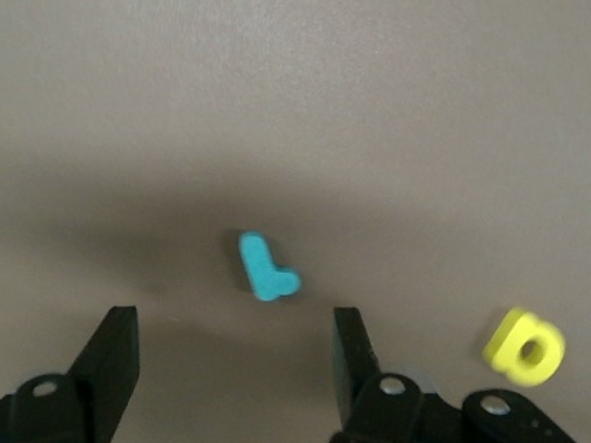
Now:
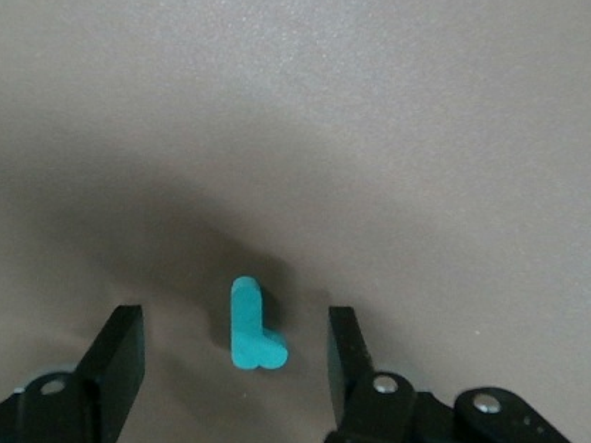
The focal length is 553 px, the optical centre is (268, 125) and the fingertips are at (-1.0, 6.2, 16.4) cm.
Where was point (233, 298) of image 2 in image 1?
[244, 249]
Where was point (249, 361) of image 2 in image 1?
[268, 293]
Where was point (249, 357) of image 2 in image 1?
[268, 290]
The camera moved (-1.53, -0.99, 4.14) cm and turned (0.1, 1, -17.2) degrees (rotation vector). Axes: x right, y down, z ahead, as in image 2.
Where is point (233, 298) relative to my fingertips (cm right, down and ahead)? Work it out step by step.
In image 1: (244, 249)
Lens distortion: small
Without the rotation = (244, 249) rotated by (-0.1, -1, 17.2) degrees = (199, 236)
Disparity in y = 236 - 298 = -62 px
Pixels from centre = 236 - 125 = 111 px
Depth = (focal length * move down - pixels from centre * move ahead) / disparity = (553 * (-0.99) - 111 * 4.14) / (-62) = (-547.47 - 459.54) / (-62) = -1007.01 / (-62) = 16.2 cm
Right of the camera = (x - centre x) * depth / focal length = (233 - 268) * 16.2 / 553 = -1.0 cm
Down from the camera = (y - centre y) * depth / focal length = (298 - 125) * 16.2 / 553 = 5.1 cm
Offset = (right, down, depth) - fingertips = (-1.0, 5.1, 16.2) - (-1.0, 6.2, 16.4) = (0.0, -1.1, -0.2) cm
Between the fingers? maybe
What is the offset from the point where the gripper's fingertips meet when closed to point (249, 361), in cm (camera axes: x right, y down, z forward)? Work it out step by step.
In image 1: (268, 293)
Lens distortion: small
Without the rotation = (268, 293) rotated by (-0.1, -1, 17.2) degrees = (209, 285)
Disparity in y = 285 - 361 = -76 px
Pixels from centre = 285 - 125 = 160 px
Depth = (focal length * move down - pixels from centre * move ahead) / disparity = (553 * (-0.99) - 160 * 4.14) / (-76) = (-547.47 - 662.4) / (-76) = -1209.87 / (-76) = 15.9 cm
Right of the camera = (x - centre x) * depth / focal length = (249 - 268) * 15.9 / 553 = -0.5 cm
Down from the camera = (y - centre y) * depth / focal length = (361 - 125) * 15.9 / 553 = 6.8 cm
Offset = (right, down, depth) - fingertips = (-0.5, 6.8, 15.9) - (-1.0, 6.2, 16.4) = (0.5, 0.6, -0.5) cm
Between the fingers? yes
